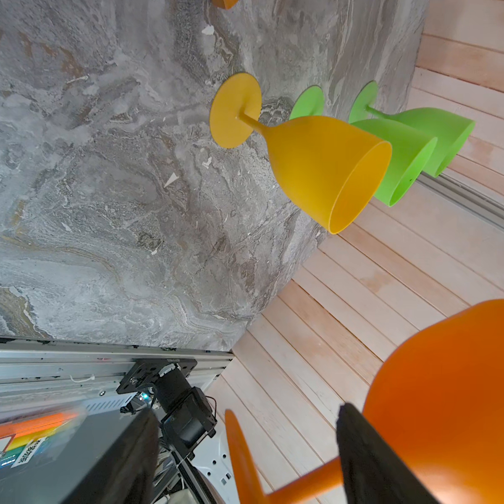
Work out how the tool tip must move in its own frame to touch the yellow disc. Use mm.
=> 12mm left / 94mm up / 274mm forward
